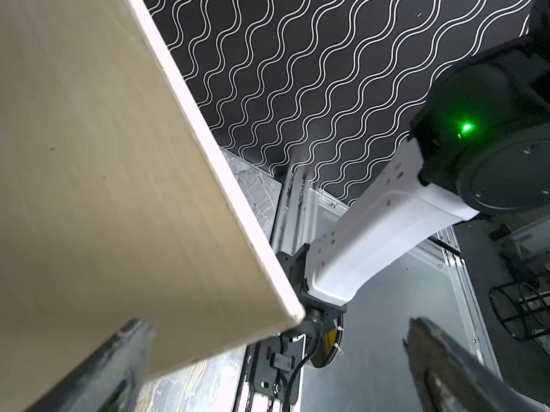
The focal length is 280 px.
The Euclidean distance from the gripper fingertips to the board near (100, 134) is 4.8 inches.
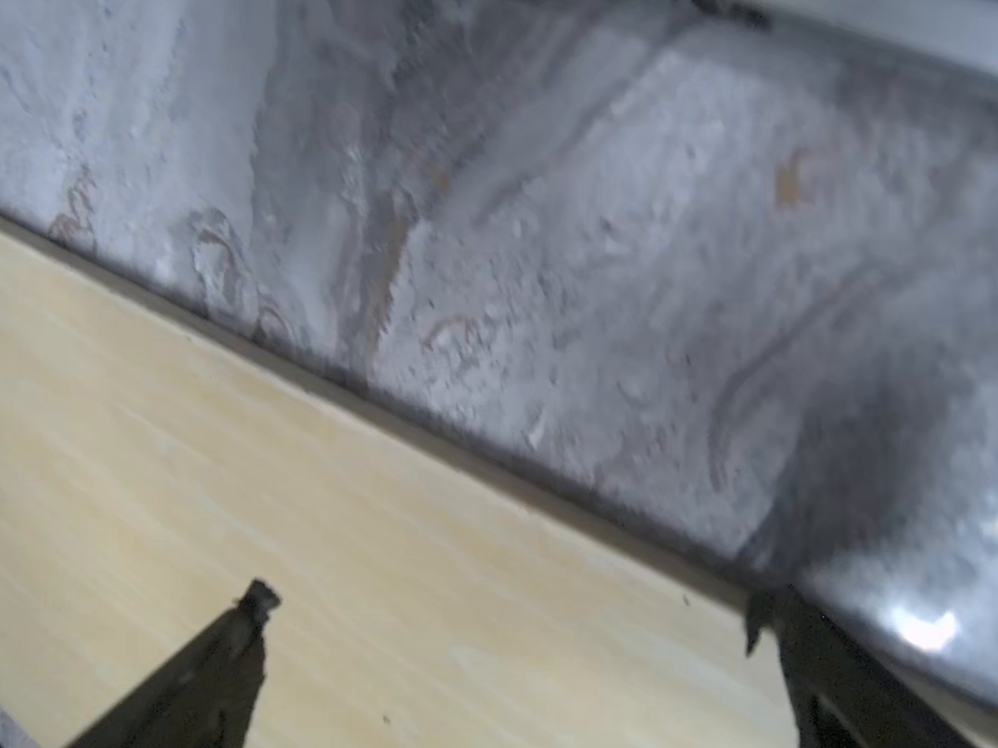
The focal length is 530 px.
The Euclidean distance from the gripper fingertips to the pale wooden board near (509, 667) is 1.9 inches.
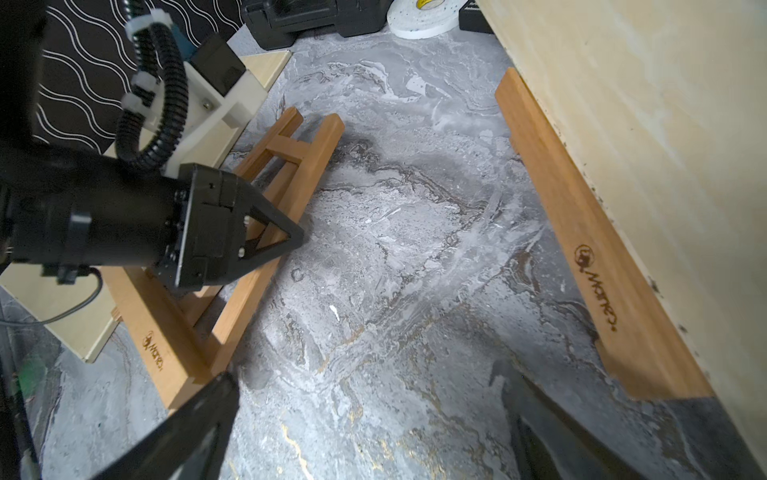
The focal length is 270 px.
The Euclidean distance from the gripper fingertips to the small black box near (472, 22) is 14.6 inches.
